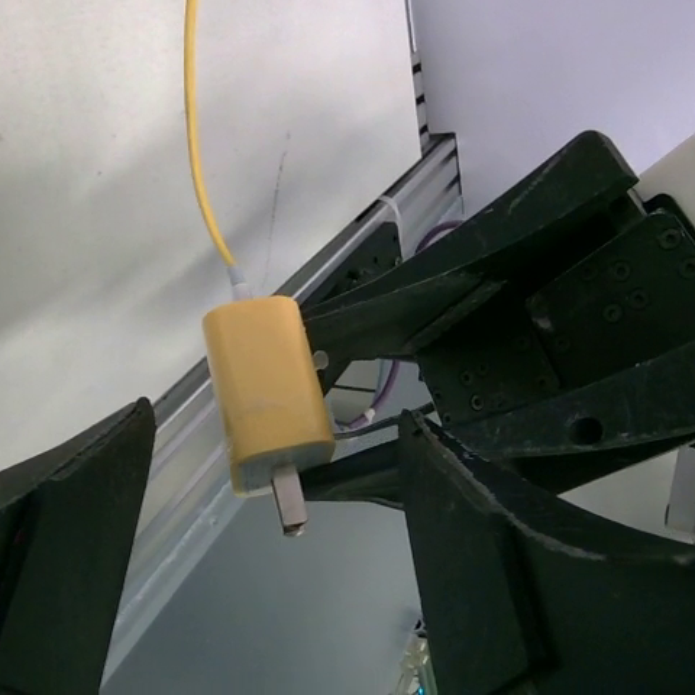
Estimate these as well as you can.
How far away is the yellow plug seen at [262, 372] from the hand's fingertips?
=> Looks like 0.015 metres.
